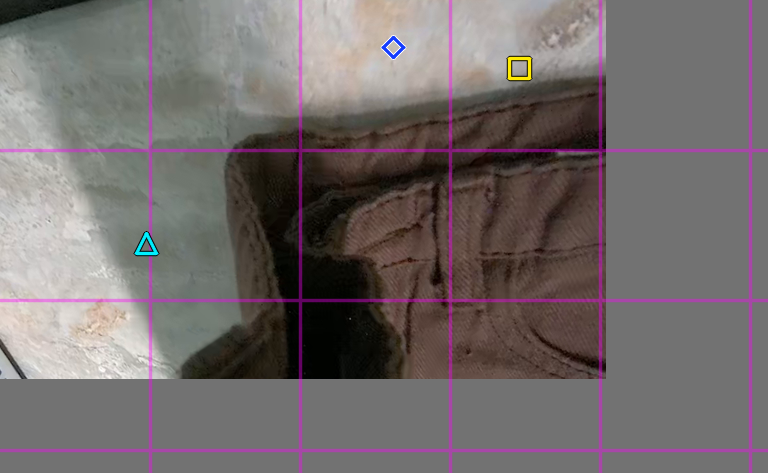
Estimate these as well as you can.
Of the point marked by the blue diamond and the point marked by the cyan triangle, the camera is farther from the point marked by the cyan triangle.
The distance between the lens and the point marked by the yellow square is 15.6 centimetres.
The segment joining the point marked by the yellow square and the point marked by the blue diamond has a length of 3.5 centimetres.
